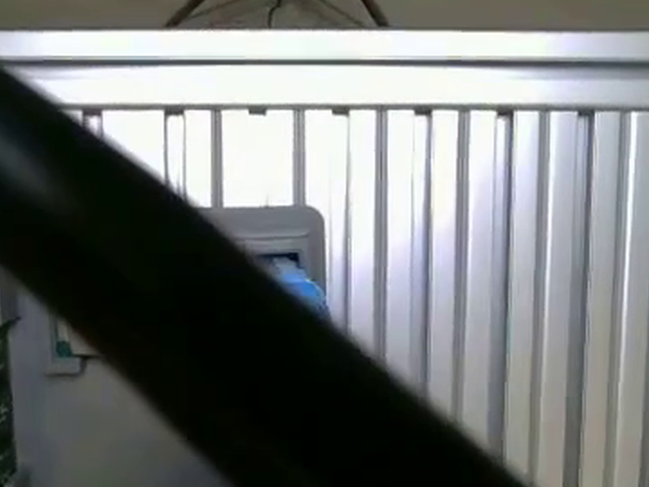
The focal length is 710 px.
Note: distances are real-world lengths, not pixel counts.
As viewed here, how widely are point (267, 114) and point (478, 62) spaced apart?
4.18 inches

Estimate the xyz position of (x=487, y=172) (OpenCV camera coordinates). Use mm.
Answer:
(80, -35, 357)

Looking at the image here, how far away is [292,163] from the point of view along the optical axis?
347 millimetres

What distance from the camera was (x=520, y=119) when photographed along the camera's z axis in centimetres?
35.8

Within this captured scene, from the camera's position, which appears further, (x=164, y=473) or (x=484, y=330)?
(x=484, y=330)

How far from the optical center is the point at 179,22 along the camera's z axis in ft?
3.451

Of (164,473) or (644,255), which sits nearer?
(164,473)

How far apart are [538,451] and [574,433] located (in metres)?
0.021

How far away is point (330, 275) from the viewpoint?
1.153 feet

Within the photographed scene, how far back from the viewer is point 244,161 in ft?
1.131

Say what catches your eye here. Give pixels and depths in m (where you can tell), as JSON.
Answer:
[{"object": "grey holder", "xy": [132, 448], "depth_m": 0.337}, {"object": "disk", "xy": [303, 287]}, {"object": "thick black cable", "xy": [148, 303]}]

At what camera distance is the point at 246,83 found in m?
0.344

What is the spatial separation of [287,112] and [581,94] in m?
0.145

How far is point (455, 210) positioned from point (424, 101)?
0.055 m

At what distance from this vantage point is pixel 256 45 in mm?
344

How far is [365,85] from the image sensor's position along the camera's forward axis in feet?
1.147

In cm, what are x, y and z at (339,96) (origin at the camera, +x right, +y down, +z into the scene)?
(0.7, -7.1, 34.8)
